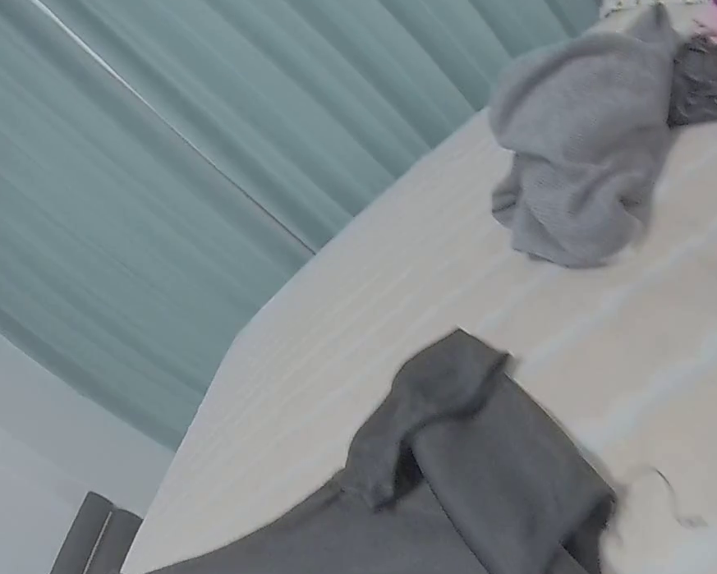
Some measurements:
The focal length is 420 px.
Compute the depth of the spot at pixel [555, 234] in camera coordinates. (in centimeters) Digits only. 27.3
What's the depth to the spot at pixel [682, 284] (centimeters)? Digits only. 19.5
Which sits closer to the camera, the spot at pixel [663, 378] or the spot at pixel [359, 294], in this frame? spot at pixel [663, 378]
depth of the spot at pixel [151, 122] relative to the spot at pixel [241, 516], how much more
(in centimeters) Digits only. 112.3
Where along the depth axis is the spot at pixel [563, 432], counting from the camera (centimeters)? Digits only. 18.4
